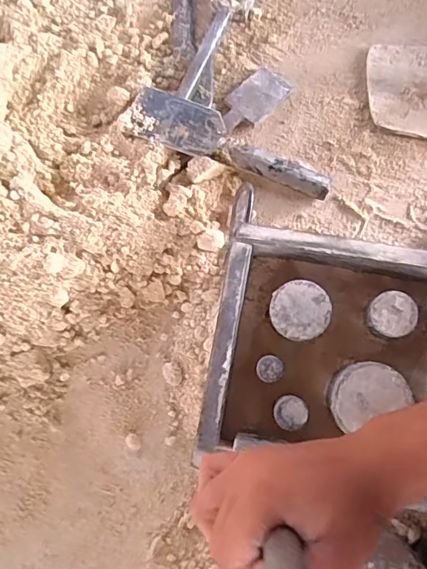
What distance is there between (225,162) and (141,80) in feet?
0.505

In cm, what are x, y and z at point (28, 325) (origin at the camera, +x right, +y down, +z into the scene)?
(-21.5, 4.8, 56.5)

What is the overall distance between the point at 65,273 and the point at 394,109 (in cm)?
46.2

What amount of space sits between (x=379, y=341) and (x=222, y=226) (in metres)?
0.234

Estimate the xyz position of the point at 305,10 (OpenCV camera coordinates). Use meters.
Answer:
(0.129, -0.385, 0.646)

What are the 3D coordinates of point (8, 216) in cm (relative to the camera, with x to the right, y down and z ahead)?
(-23.6, -7.9, 55.2)

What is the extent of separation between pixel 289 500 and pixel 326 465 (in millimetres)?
32

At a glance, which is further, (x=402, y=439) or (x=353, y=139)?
(x=353, y=139)

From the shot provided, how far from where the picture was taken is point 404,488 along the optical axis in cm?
26.1

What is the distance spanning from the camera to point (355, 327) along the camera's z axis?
1.661 feet

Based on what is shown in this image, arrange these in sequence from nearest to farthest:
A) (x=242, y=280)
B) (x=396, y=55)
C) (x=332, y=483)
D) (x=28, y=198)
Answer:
(x=332, y=483) → (x=242, y=280) → (x=28, y=198) → (x=396, y=55)

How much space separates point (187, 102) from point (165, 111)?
0.030 m

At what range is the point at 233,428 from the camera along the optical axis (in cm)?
51.1

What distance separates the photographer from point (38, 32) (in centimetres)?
63.6

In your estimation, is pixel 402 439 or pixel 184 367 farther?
pixel 184 367

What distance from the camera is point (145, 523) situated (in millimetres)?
556

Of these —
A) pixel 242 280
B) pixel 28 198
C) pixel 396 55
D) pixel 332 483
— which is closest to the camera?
pixel 332 483

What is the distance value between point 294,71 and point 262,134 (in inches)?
4.06

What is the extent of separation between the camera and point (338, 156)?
605 millimetres

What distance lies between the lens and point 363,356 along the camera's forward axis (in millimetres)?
499

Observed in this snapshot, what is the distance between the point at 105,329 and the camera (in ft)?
1.942

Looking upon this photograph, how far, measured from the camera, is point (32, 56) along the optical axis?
2.016 feet

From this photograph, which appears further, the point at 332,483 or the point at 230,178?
the point at 230,178
